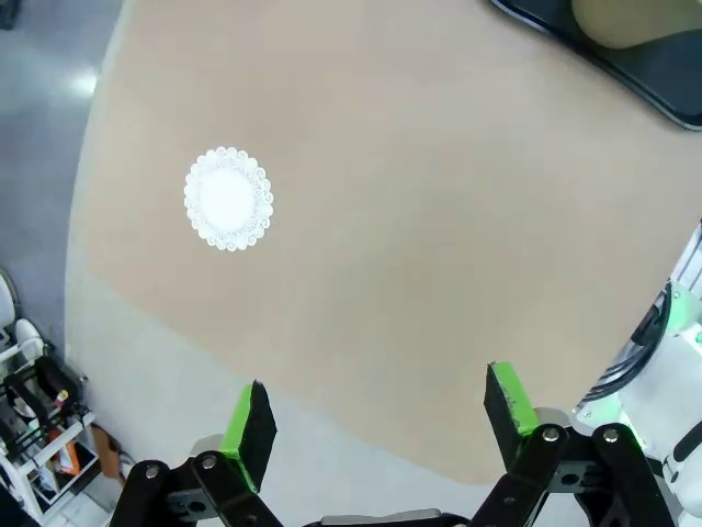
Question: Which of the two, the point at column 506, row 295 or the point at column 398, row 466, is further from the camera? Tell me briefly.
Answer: The point at column 398, row 466, I'd say.

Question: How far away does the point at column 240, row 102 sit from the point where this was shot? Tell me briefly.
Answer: Looks like 32.6 cm.

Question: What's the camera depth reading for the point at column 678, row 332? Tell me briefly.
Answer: Around 39.3 cm.

